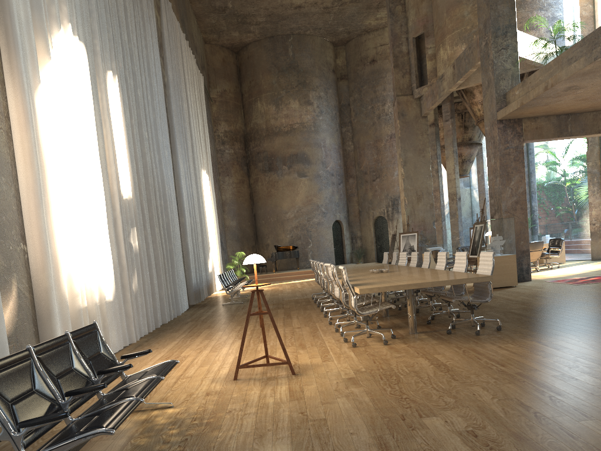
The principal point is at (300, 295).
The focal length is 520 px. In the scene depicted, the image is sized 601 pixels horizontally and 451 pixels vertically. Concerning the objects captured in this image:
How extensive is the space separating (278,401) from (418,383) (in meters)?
1.26

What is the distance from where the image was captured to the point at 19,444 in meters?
2.77

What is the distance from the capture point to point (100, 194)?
7.29 meters

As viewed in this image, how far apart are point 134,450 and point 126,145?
6.63m

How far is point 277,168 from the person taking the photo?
999 inches

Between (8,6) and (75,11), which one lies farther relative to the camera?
(75,11)

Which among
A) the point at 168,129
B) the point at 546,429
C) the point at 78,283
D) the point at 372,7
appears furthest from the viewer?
the point at 372,7

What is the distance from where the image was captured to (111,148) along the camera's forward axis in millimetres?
7877

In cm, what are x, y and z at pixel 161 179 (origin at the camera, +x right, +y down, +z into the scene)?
(-307, -253, 1135)

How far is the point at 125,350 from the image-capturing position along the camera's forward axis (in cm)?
801

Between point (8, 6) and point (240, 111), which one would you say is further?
point (240, 111)

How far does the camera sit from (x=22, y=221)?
5.33 metres

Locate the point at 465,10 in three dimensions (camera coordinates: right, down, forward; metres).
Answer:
(4.87, -8.43, 15.27)

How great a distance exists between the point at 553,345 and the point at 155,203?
26.0 feet

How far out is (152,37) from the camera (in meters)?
11.8

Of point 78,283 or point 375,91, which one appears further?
point 375,91

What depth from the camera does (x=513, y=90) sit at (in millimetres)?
11646

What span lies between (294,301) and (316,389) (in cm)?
841

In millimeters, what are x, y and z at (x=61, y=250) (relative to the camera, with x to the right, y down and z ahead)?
(-2653, -498, 5736)

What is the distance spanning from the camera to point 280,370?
18.4 ft

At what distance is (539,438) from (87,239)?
18.1ft

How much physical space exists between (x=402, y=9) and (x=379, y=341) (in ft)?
53.7

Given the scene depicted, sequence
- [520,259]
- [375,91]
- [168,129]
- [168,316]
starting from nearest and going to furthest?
[168,316], [520,259], [168,129], [375,91]
